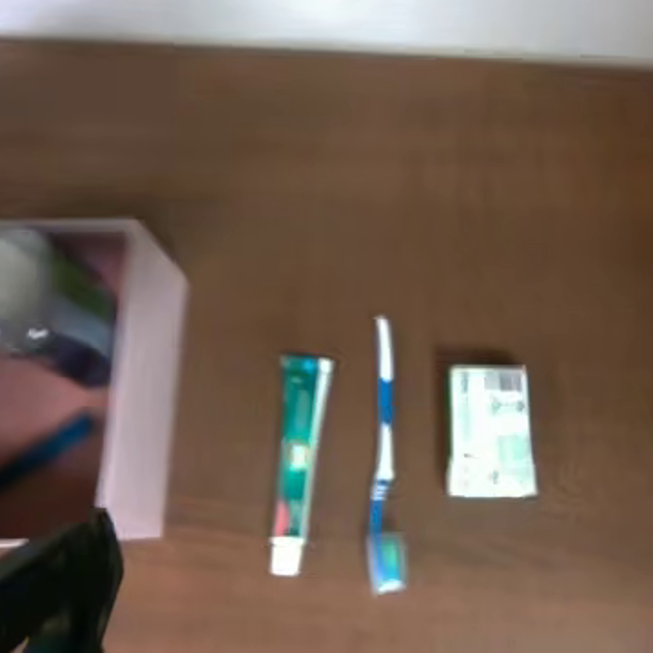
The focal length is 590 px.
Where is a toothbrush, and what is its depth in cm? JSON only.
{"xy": [383, 543], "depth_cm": 38.8}
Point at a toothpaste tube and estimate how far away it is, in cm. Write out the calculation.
Location: (307, 370)
Edges: (294, 574), (307, 355)
Size in pixels = √((307 - 294)² + (574 - 355)²) = 219 px
True size ≈ 14.7 cm
Distance from the camera = focal length × true size / size in pixels = 590 × 14.7 / 219 = 39.6 cm
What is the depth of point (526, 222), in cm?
47.3
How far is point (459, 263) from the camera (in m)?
0.461
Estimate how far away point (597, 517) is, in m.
0.403
